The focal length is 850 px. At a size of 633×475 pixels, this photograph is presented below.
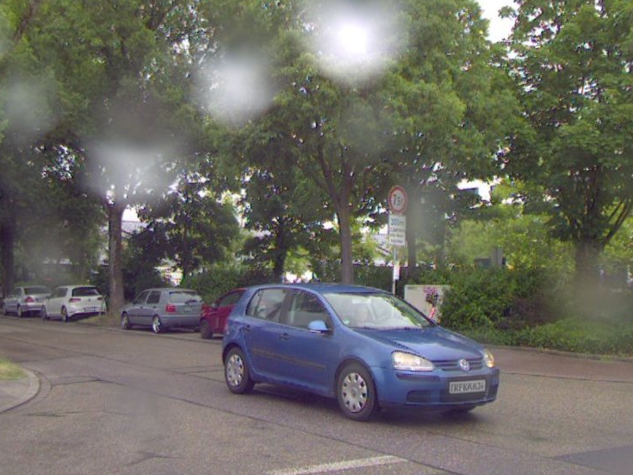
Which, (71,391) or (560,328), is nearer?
(71,391)

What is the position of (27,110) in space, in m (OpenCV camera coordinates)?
(-9.08, -3.80, 25.78)

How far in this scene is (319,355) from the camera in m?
9.97

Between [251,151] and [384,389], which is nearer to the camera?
[384,389]

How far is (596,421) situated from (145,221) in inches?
1209

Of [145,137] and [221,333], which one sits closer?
[221,333]

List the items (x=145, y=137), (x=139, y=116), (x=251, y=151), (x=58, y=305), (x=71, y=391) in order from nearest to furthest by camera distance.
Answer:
(x=71, y=391), (x=251, y=151), (x=145, y=137), (x=139, y=116), (x=58, y=305)

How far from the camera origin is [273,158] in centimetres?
1919

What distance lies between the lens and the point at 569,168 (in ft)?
73.9

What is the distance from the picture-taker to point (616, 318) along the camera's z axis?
20728 millimetres

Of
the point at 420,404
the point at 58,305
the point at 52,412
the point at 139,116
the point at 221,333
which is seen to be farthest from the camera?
the point at 58,305

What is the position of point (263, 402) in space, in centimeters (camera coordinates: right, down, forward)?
(-65, 189, 1011)

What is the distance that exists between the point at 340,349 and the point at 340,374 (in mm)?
265

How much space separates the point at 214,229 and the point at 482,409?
28.0 meters

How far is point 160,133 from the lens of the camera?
26475 millimetres

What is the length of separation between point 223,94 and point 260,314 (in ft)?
27.2

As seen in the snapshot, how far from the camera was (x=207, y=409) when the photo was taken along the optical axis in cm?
955

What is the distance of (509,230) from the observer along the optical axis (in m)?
43.0

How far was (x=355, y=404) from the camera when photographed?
9352 millimetres

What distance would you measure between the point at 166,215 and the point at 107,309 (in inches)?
403

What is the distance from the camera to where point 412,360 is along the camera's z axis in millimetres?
9284

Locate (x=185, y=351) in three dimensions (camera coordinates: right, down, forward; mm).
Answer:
(-2596, 2135, 16388)

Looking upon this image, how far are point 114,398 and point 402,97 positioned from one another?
11.3 metres
